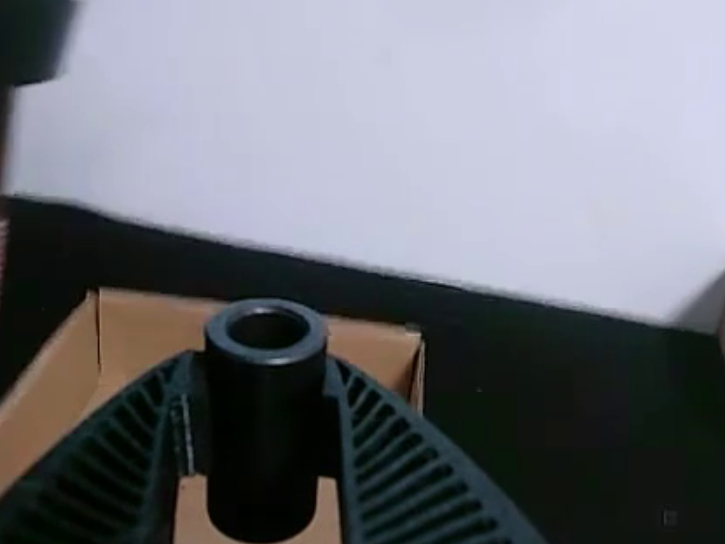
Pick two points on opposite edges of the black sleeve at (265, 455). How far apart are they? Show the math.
Actual size ≈ 4.1 cm
Opposite edges: (265, 299), (265, 543)
Size in pixels = 543 - 299 = 244 px
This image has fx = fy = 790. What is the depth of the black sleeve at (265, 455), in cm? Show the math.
Depth = focal length × actual size / size in pixels = 790 × 4.1 / 244 = 13.3 cm
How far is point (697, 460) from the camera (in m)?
0.36
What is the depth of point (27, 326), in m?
0.43
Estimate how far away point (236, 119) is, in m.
0.50
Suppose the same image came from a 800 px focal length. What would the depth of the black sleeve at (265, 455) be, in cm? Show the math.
Depth = focal length × actual size / size in pixels = 800 × 4.1 / 244 = 13.4 cm
